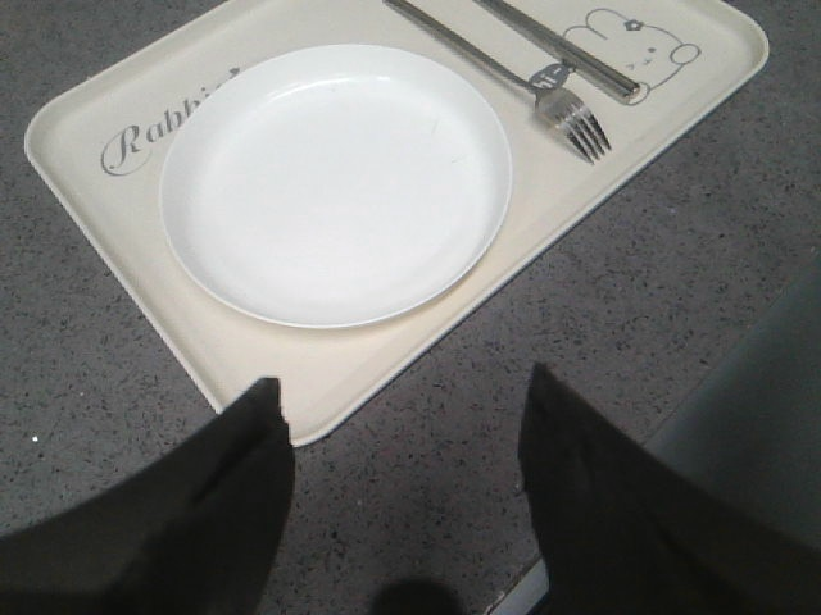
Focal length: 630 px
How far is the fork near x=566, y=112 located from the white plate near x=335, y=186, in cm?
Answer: 13.3 centimeters
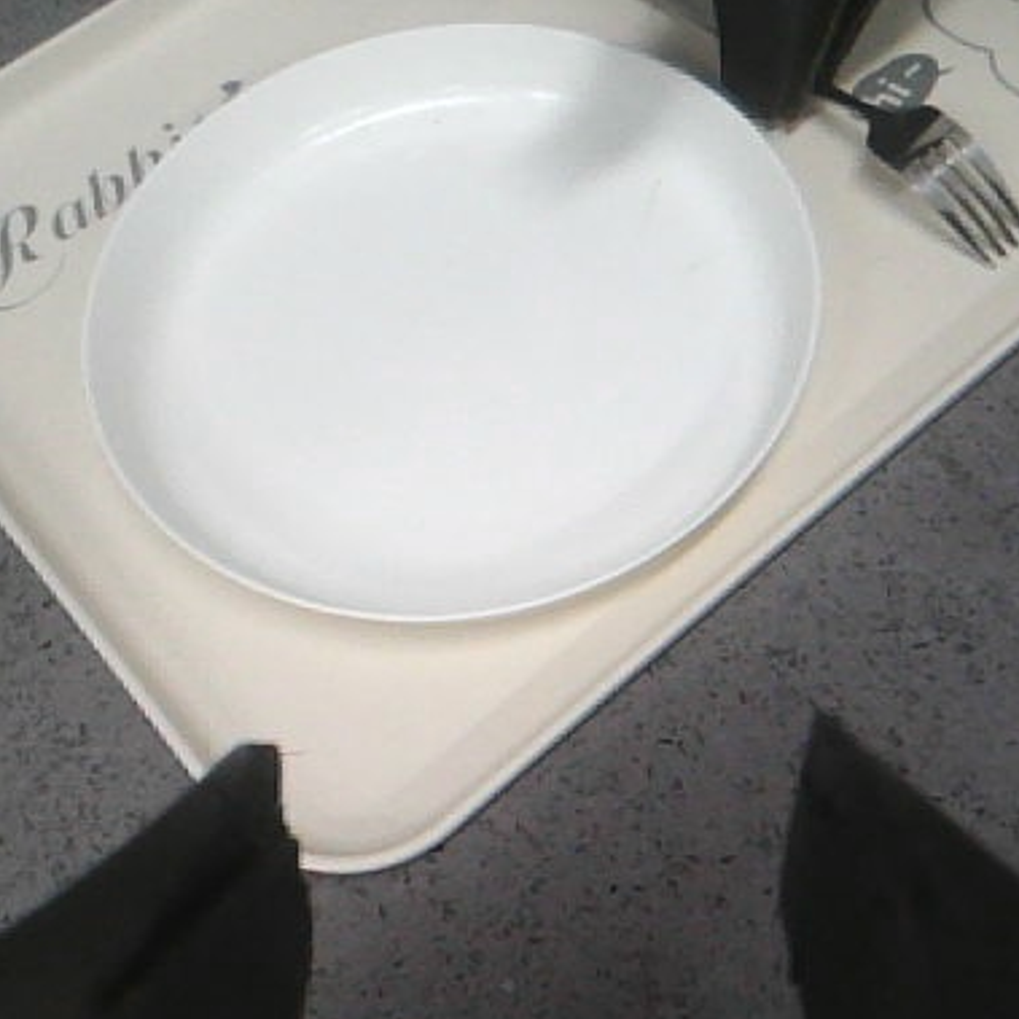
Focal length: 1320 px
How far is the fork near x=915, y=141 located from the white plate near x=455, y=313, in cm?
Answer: 12.8 centimeters
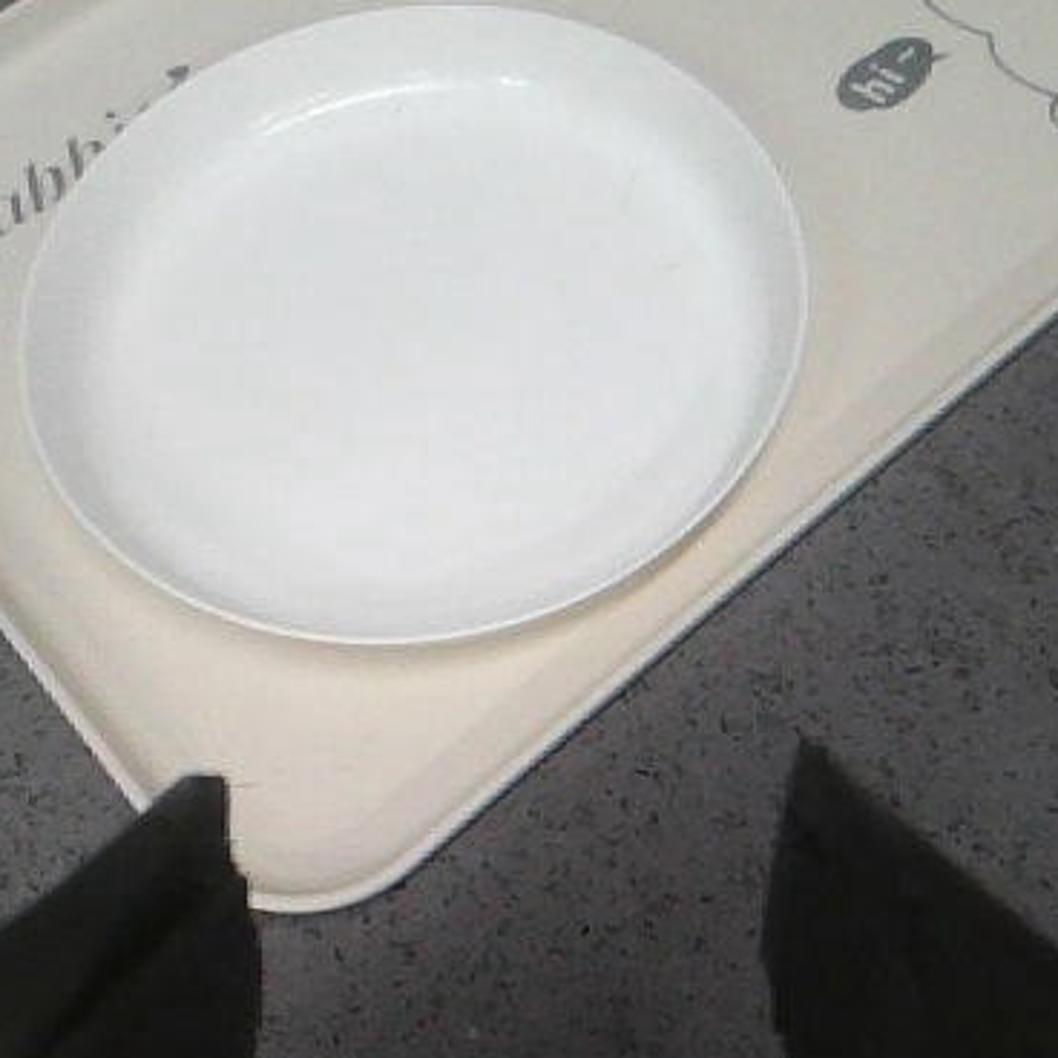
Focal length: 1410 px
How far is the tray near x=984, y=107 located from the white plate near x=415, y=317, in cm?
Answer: 15.7 centimeters
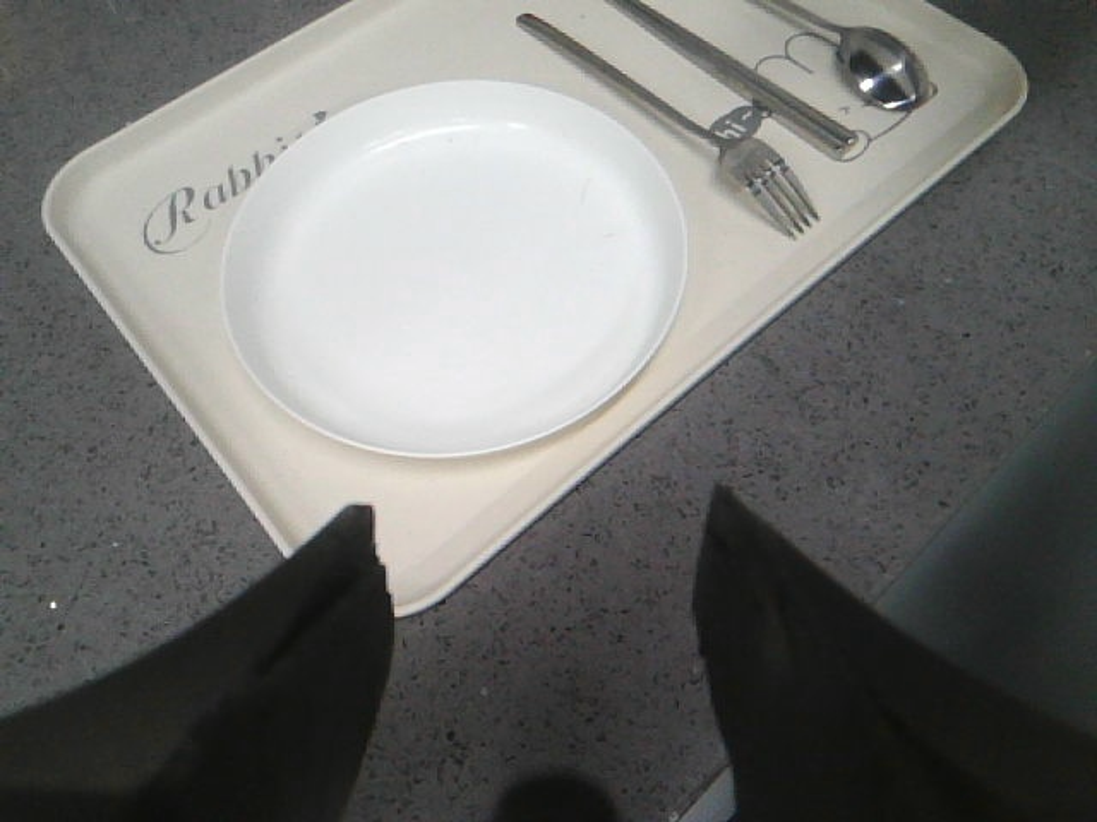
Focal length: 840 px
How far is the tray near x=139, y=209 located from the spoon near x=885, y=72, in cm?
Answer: 34.1 centimeters
